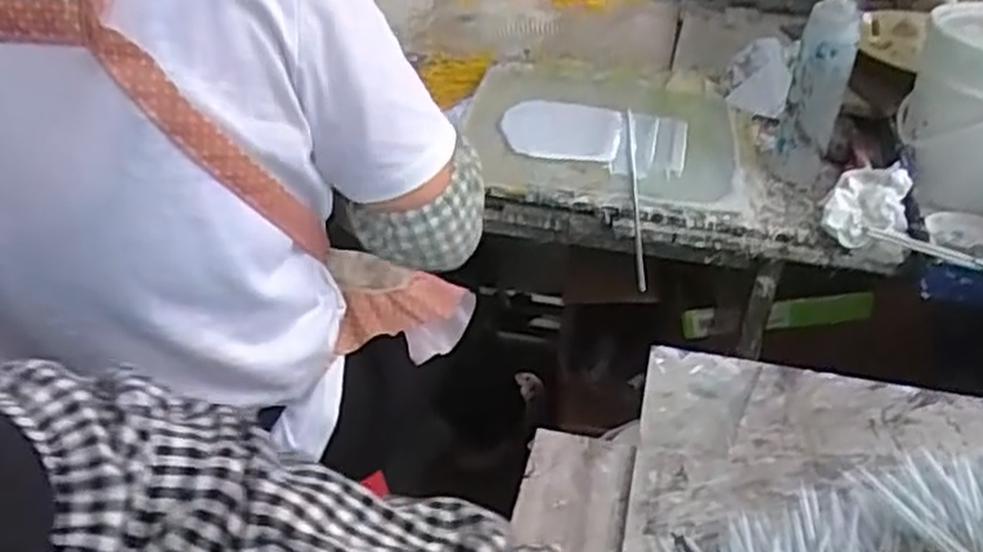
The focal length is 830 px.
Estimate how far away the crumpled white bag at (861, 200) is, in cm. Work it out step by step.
Opposite edges: (821, 206), (905, 207)
Actual size ≈ 9.2 cm
Size in the image = √((905 − 821)² + (207 − 206)²) = 84 px
Depth = focal length × actual size ÷ size in the image = 830 × 9.2 ÷ 84 = 90.9 cm
